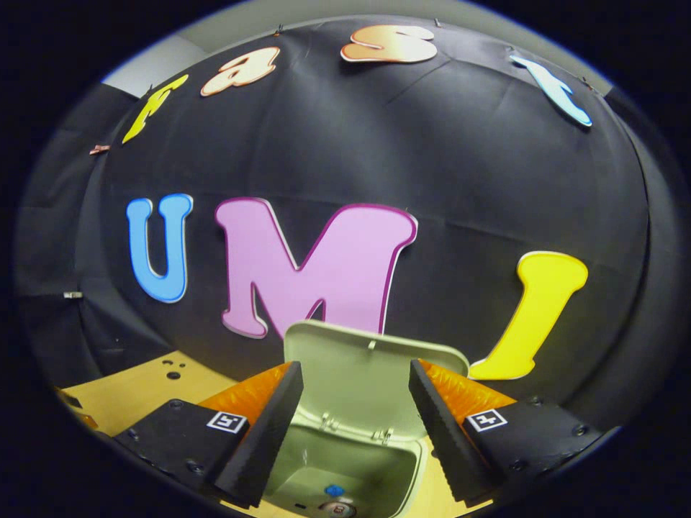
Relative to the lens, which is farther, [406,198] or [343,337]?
[406,198]

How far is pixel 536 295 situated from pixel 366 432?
13.42 inches

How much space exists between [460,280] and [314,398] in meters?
0.27

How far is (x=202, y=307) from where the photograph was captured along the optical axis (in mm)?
447

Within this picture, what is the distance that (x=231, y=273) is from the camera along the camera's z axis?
0.40 meters

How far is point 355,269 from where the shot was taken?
0.34 metres

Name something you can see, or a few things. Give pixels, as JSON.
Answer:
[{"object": "bin", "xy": [339, 467]}, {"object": "can", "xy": [335, 501]}]

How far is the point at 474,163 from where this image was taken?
0.27 meters

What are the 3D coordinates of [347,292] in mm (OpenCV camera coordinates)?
(3, 58, 350)

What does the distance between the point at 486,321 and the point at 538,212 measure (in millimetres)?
216

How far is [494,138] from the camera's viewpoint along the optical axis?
0.828 feet

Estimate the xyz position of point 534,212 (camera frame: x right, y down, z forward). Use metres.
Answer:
(0.285, -0.084, 0.256)

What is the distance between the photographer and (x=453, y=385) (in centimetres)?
9.5

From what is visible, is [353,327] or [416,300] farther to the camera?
[353,327]

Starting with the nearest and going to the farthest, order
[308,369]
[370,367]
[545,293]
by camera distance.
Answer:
[370,367] < [308,369] < [545,293]

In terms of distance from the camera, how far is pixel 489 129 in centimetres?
25.1

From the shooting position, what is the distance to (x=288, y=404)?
0.10 m

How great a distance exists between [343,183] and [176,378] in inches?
33.24
